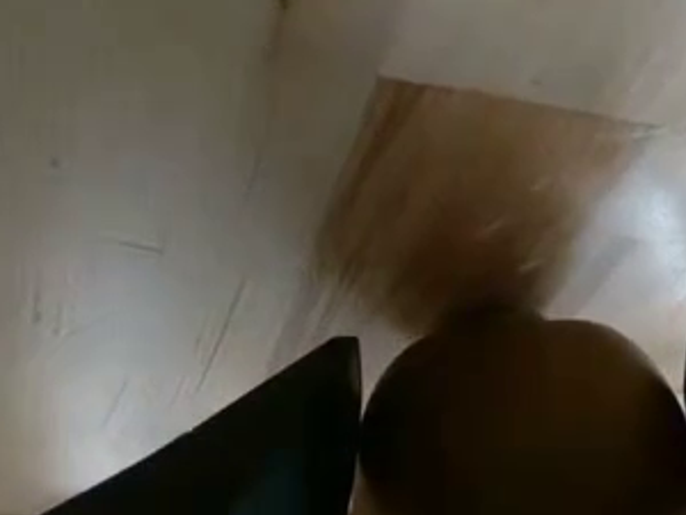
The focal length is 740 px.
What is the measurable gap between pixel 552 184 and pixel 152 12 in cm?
5.5

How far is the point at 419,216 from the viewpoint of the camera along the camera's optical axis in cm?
10.1

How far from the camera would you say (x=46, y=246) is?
0.10m

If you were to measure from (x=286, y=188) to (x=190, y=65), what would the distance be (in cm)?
2.1

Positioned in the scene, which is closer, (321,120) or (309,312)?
(321,120)

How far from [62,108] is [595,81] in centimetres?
5.9

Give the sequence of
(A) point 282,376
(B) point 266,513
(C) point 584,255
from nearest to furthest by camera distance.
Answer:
(B) point 266,513 < (A) point 282,376 < (C) point 584,255

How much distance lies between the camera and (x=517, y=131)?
0.09 meters

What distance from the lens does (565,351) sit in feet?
0.32

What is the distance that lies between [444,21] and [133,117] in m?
0.03

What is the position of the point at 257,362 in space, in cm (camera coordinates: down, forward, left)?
(1.7, 12.8, 1.4)

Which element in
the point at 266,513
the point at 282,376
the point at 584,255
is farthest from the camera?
the point at 584,255

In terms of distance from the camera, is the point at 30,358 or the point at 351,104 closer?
the point at 351,104

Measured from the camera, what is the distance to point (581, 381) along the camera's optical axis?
0.305 ft

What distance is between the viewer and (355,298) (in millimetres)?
116

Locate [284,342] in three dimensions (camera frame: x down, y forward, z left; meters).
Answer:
(0.014, 0.124, 0.009)

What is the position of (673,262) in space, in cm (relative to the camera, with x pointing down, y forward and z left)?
(0.1, 11.9, -5.6)

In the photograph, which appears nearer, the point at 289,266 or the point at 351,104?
the point at 351,104

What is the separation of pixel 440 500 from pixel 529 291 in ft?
0.14

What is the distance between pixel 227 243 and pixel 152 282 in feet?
0.04

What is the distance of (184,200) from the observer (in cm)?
9.4

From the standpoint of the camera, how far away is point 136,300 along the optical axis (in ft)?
0.36

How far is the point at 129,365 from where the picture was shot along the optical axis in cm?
12.3
